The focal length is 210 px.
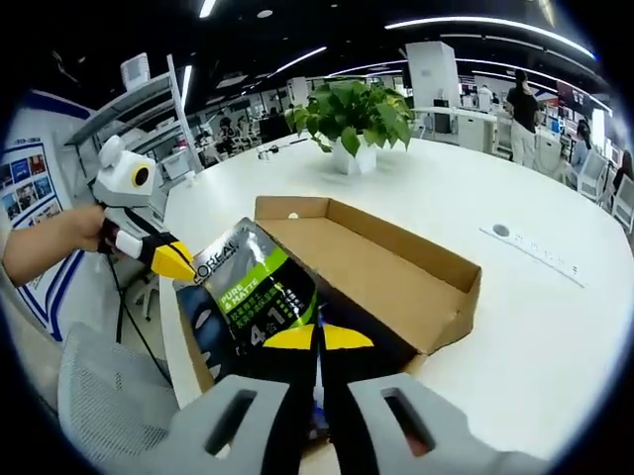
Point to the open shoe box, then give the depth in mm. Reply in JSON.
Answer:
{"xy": [396, 272], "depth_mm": 241}

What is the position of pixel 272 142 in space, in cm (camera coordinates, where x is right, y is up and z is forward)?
(-36.1, 72.9, 152.8)

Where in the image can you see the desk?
(535, 328)

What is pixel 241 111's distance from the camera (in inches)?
207.73

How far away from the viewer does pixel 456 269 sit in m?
0.226

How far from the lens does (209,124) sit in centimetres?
502.4

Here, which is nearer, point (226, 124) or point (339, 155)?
point (339, 155)

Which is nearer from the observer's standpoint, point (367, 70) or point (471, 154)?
point (471, 154)

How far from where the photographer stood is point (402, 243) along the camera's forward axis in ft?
0.950

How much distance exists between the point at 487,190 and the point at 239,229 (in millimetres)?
589

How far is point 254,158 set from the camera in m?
1.174

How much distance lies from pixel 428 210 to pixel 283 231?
0.307 m

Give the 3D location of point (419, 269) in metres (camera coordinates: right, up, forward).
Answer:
(0.140, -0.049, 0.262)

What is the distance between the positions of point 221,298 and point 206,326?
0.033 m

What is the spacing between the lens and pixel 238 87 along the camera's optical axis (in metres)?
4.875

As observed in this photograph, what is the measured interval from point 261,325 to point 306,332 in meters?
0.071

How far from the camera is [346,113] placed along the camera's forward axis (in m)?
0.473

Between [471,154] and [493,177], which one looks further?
[471,154]

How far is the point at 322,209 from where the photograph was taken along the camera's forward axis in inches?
15.82
